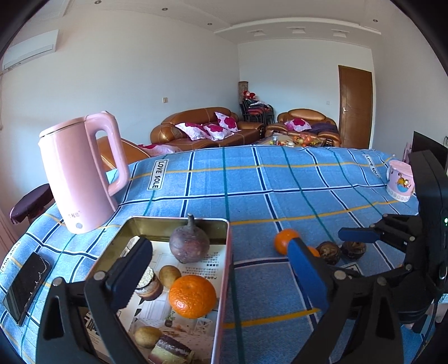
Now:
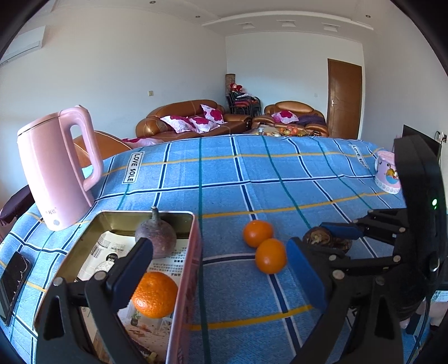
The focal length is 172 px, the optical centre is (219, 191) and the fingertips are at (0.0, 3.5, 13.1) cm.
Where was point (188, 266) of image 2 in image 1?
[227, 270]
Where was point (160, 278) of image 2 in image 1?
[199, 281]
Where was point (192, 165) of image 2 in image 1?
[217, 174]
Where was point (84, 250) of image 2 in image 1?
[111, 254]
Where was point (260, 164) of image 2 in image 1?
[281, 174]
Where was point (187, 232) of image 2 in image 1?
[220, 238]
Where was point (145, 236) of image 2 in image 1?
[181, 241]
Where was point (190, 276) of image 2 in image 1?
[227, 279]
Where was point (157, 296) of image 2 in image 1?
[198, 297]
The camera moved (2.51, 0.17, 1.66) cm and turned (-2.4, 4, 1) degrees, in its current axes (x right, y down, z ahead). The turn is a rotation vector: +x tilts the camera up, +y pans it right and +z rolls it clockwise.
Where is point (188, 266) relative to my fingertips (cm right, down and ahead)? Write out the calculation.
Match in image 1: (227, 270)
Lens distortion: too large to triangulate
Estimated depth ≈ 13.8 cm
Right of the camera ≈ -2.7 cm
Down from the camera ≈ 6.6 cm
Offset = (right, down, depth) - fingertips = (-2.7, 6.6, 13.8) - (0.0, 3.5, 13.1) = (-2.7, 3.1, 0.7) cm
Between the fingers? no
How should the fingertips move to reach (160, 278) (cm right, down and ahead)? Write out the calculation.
Match in image 1: (199, 281)
Lens distortion: too large to triangulate
Estimated depth ≈ 13.1 cm
Right of the camera ≈ -5.2 cm
Down from the camera ≈ 7.7 cm
Offset = (right, down, depth) - fingertips = (-5.2, 7.7, 13.1) - (0.0, 3.5, 13.1) = (-5.2, 4.2, 0.0) cm
Between the fingers? no
